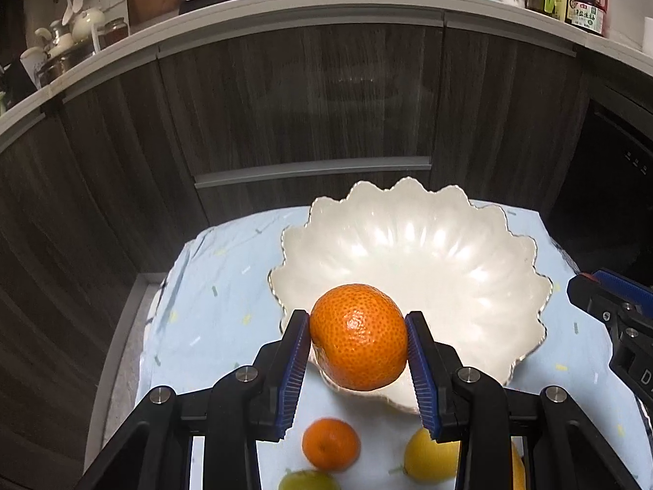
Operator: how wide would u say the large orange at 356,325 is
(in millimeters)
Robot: 35
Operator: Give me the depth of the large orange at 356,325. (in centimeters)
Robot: 10
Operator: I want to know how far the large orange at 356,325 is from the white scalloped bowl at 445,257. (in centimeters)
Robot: 29
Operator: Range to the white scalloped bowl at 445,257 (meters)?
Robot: 0.36
